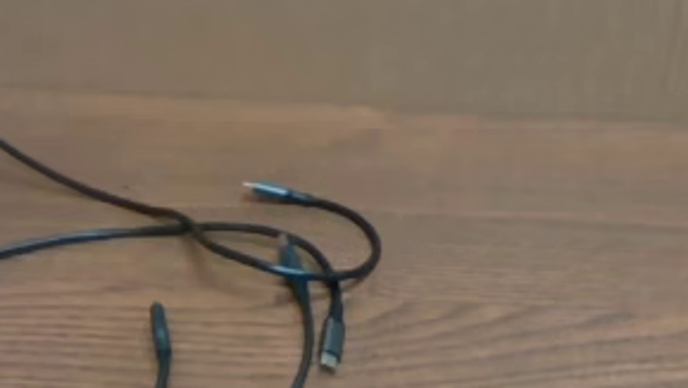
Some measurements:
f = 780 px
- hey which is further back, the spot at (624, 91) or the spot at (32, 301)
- the spot at (624, 91)
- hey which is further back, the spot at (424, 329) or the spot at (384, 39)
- the spot at (384, 39)
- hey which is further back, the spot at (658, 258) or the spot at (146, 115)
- the spot at (146, 115)
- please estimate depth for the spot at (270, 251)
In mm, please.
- approximately 448mm
